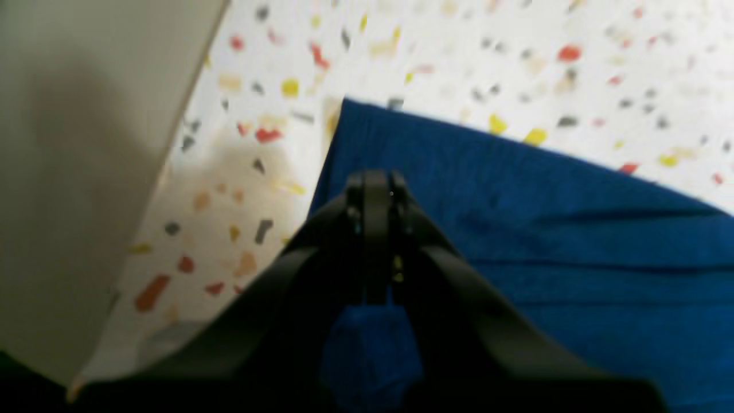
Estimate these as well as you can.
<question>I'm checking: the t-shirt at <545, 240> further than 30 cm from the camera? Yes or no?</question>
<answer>no</answer>
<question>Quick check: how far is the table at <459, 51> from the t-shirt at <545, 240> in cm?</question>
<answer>12.8 cm</answer>
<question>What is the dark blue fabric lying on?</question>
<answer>A white speckled surface</answer>
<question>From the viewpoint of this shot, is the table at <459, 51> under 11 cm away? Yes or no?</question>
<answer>no</answer>
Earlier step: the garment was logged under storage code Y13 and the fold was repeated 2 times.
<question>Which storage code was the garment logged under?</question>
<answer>The garment was logged under storage code Y13.</answer>
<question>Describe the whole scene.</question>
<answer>A folded dark blue cloth lies on a white surface speckled with red, yellow and dark flecks. A black gripper reaches in from the bottom of the view, over the cloth. A plain greyish-beige area fills the upper left.</answer>
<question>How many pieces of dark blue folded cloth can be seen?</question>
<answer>There is one piece of dark blue folded cloth.</answer>
